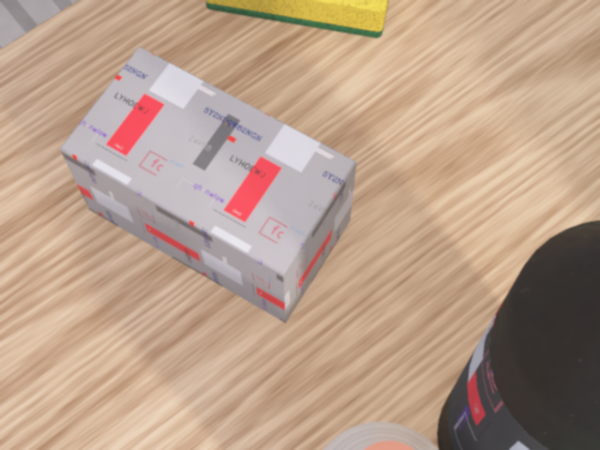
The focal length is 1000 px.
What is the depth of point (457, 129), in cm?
55.9
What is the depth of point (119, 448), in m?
0.491
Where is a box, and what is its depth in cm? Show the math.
Location: (212, 182)
Endpoints: (90, 109), (332, 248)
Size in pixels = √((332 − 90)² + (248 − 109)²) = 279 px
Real size ≈ 14.1 cm
Distance = focal length × real size ÷ size in pixels = 1000 × 14.1 ÷ 279 = 50.5 cm
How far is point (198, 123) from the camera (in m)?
0.478
